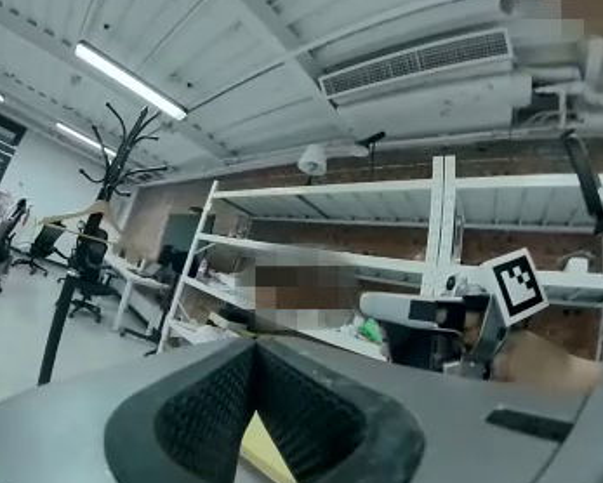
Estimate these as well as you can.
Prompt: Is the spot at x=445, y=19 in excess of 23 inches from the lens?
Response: Yes.

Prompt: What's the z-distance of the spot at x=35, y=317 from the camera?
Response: 186.5 centimeters.

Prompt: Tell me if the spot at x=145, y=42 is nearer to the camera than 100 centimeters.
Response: No.

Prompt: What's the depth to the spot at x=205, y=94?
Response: 234.0 centimeters.

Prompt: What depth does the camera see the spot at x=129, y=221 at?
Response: 501.5 centimeters.

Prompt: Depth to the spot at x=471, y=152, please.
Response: 175.3 centimeters.

